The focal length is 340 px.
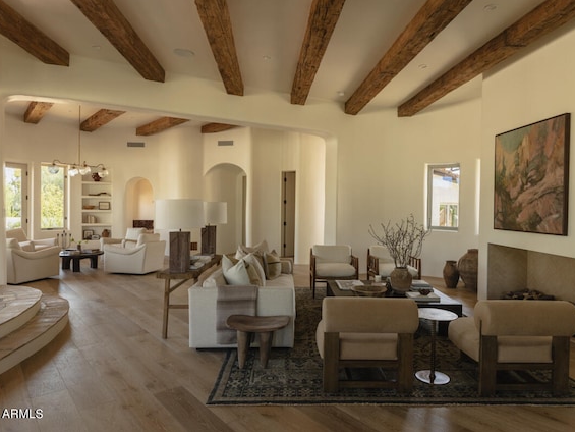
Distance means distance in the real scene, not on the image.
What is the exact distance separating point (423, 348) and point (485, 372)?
3.21 ft

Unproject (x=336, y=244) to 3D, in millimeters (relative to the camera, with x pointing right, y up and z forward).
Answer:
(1010, -575, 7015)

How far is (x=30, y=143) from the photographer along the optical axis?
349 inches

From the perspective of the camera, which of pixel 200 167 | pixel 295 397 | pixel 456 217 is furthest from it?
pixel 200 167

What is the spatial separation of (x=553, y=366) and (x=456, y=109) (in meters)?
5.38

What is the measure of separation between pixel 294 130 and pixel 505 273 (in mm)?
4330

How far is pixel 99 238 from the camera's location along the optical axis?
32.4 ft

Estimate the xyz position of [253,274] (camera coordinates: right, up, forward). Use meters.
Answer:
(-0.36, -0.64, 3.74)

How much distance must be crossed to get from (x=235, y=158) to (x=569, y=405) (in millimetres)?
8417

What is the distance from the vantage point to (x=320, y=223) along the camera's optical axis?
8671 millimetres

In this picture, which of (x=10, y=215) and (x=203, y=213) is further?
(x=10, y=215)

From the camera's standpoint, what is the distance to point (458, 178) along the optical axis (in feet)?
22.1

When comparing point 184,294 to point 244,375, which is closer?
point 244,375

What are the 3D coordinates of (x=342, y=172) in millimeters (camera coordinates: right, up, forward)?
(1136, 892, 7009)

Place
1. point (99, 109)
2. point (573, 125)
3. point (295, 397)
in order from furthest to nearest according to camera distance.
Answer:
point (99, 109), point (573, 125), point (295, 397)

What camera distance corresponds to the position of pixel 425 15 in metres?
3.40

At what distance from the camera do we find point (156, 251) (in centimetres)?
731

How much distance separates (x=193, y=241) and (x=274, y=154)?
3.47 meters

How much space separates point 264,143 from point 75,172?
15.1 feet

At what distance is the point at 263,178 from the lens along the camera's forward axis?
9352 millimetres

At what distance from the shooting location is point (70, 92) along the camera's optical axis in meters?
4.94

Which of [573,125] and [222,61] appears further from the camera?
[222,61]

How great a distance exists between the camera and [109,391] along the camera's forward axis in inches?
104
